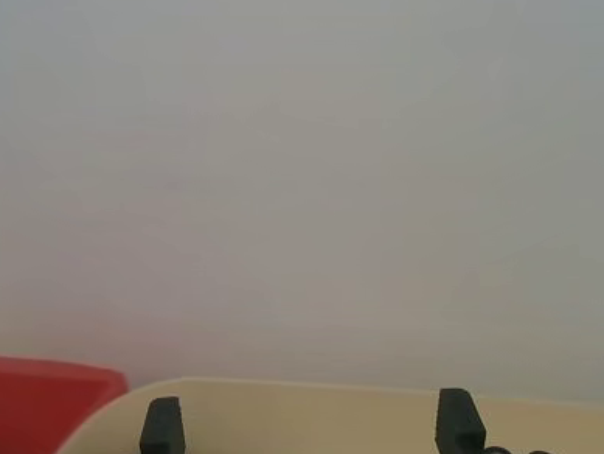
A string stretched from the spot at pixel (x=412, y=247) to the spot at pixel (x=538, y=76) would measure 115 mm.
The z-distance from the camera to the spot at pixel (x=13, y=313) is 473 mm.
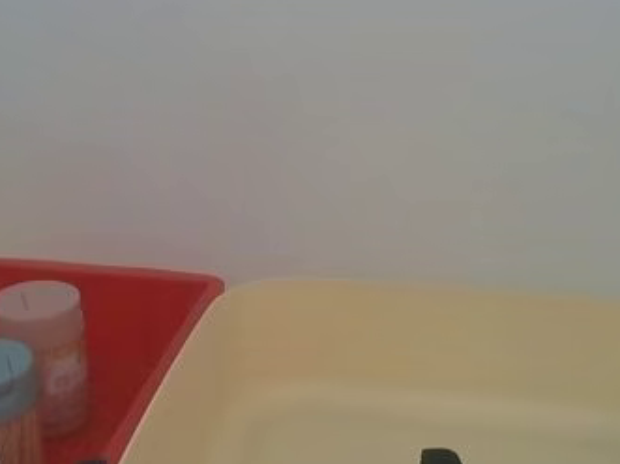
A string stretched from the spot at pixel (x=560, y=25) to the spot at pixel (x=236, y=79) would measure 205 mm.
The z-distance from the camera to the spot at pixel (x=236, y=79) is 513 mm.
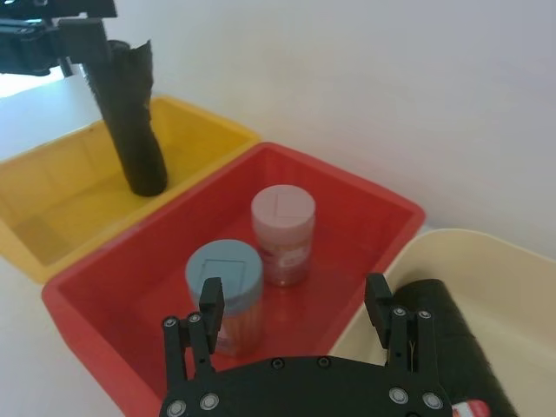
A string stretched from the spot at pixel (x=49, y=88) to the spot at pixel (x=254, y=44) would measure 438 mm.
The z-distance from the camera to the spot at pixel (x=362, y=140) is 389 mm.
